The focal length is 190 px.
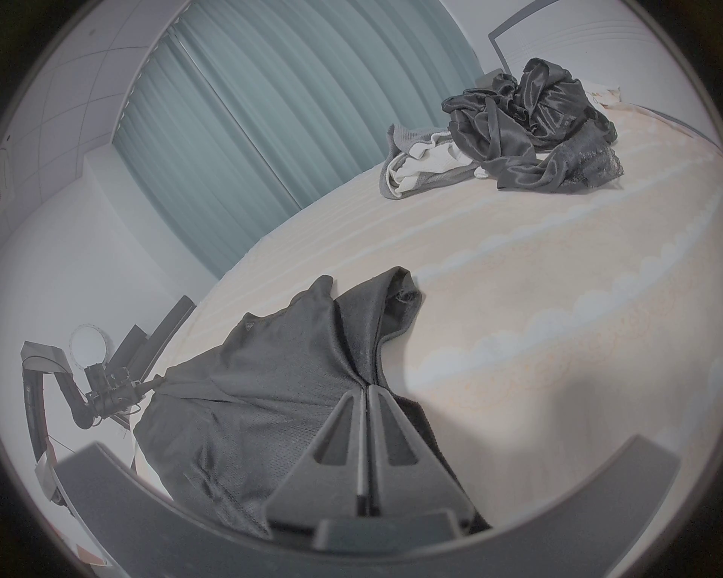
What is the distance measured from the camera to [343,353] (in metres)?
0.117

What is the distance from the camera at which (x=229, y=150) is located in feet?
3.837

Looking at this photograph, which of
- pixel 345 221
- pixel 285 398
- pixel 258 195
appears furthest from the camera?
pixel 258 195

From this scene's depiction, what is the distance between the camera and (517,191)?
0.509 ft

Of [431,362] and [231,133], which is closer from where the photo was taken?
[431,362]

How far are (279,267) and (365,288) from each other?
0.327 m

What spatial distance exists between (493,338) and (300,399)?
118 mm

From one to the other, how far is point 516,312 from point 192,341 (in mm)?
680

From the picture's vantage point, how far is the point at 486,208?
16.5 centimetres

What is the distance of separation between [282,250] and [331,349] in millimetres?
502

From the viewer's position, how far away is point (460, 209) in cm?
19.0

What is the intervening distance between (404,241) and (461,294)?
10.3cm

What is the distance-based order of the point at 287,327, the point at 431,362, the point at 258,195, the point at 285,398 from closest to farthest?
the point at 431,362 → the point at 285,398 → the point at 287,327 → the point at 258,195

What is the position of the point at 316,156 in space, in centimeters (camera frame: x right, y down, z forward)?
(-34.0, -99.8, 127.1)

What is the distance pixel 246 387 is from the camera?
140 millimetres

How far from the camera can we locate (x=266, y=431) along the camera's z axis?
104 mm

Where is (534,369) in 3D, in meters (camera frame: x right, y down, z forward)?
(0.077, 0.035, 0.065)

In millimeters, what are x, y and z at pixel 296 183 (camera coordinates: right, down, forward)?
(-519, -852, 1398)

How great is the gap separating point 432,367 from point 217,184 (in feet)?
6.730

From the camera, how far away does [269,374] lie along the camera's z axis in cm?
13.9

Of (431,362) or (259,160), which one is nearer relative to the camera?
(431,362)

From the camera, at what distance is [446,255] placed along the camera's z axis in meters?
0.150

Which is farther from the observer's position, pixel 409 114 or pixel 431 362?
pixel 409 114
